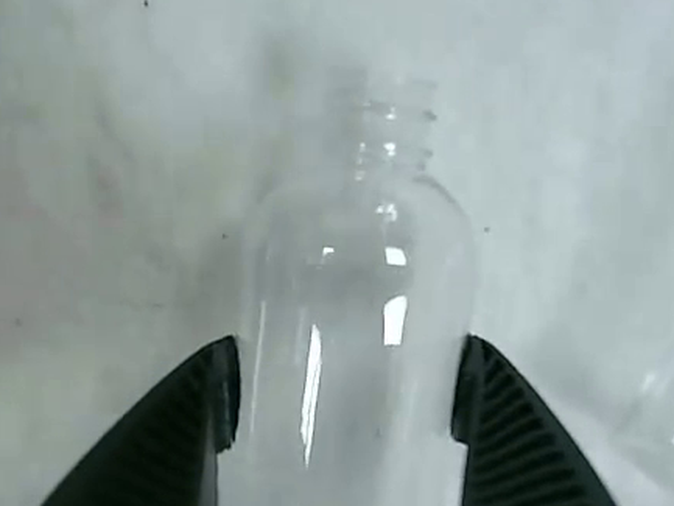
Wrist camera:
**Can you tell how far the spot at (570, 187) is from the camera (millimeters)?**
134 mm

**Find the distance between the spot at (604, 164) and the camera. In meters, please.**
0.133 m

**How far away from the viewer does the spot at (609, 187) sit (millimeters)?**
134 mm

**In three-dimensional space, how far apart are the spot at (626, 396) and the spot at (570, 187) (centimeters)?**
4.5 cm

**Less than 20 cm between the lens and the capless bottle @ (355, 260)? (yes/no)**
yes

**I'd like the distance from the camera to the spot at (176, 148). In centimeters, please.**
13.2 cm

